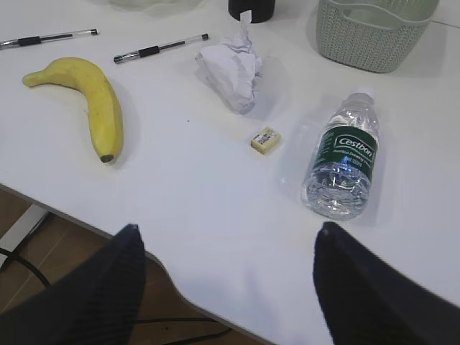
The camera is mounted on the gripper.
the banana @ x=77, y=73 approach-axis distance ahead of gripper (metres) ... 0.36
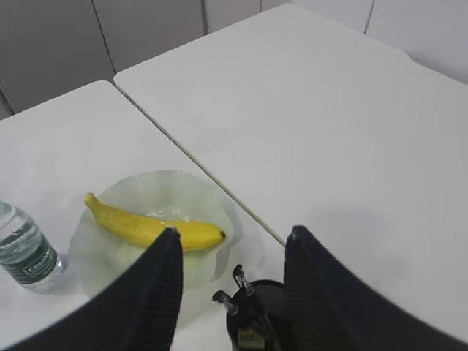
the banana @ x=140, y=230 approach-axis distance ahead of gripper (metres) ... 0.34
